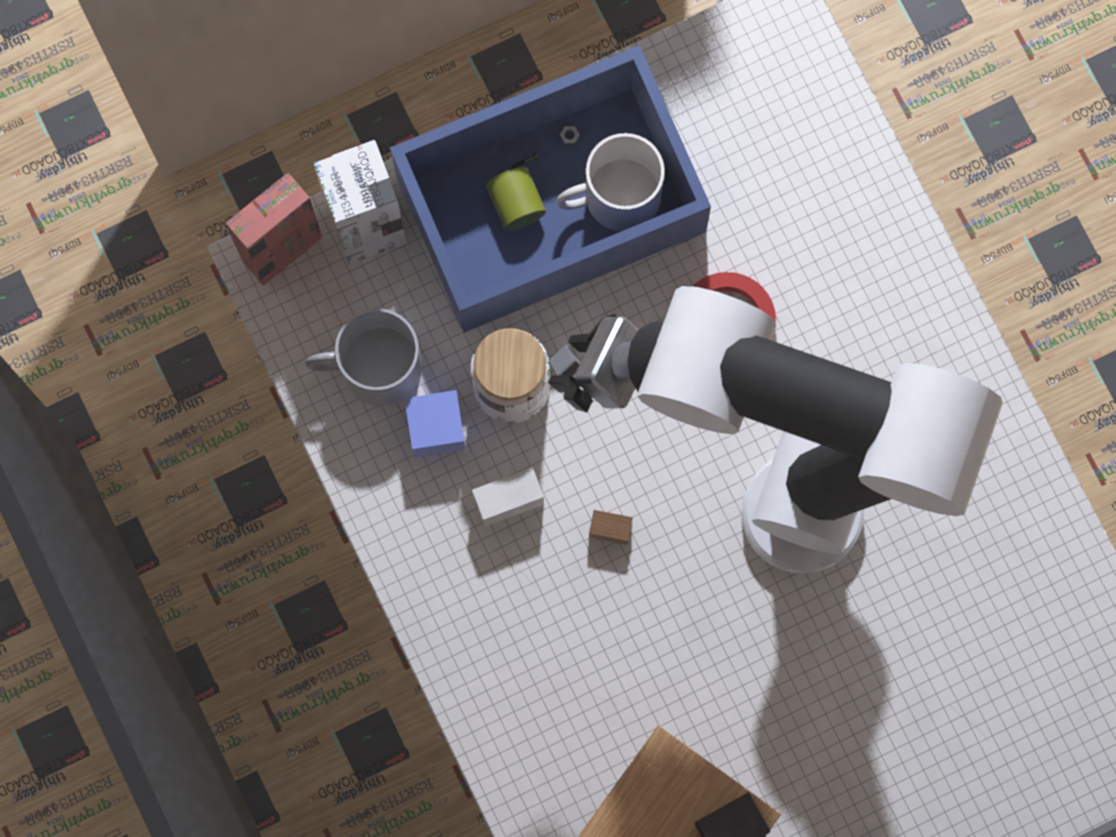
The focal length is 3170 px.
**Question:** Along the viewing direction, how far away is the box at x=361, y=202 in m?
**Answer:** 3.4 metres.

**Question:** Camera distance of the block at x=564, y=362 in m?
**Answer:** 3.2 metres.

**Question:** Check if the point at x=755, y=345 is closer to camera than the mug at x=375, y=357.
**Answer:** Yes.

